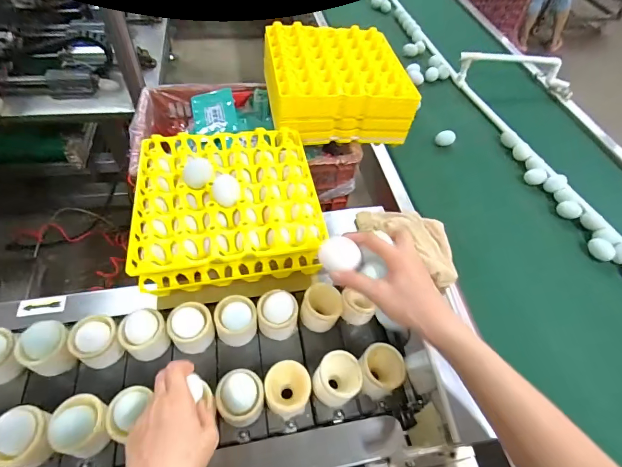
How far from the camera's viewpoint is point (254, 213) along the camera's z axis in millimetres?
594

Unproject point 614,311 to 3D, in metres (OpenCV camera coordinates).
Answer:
(0.651, 0.167, 0.788)

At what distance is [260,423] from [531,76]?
152.1 cm

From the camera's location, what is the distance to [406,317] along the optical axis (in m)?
0.381

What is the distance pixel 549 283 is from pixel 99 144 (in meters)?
1.645

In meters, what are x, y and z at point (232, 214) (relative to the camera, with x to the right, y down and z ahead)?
(-0.125, -0.030, 0.581)

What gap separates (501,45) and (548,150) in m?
0.634

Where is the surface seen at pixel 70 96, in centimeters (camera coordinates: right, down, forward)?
(-86.6, -49.3, 132.2)

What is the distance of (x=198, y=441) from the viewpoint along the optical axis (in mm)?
360

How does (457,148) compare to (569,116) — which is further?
(569,116)

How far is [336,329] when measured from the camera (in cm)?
57.7

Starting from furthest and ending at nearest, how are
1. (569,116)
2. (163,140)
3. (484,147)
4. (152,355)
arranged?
(569,116) → (484,147) → (163,140) → (152,355)

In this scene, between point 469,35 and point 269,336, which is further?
point 469,35

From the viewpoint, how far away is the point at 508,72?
146.7 cm

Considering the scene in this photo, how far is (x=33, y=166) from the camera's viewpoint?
4.903 ft

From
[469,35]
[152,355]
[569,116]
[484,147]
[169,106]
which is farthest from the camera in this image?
[469,35]

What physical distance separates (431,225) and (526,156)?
643 mm

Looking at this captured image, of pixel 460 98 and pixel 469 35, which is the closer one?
pixel 460 98

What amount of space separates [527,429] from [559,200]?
820mm

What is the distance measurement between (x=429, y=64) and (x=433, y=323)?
1.233 meters

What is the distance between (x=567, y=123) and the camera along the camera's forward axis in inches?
48.87

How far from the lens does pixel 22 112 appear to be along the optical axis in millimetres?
1257

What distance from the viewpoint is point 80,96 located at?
133.1 cm
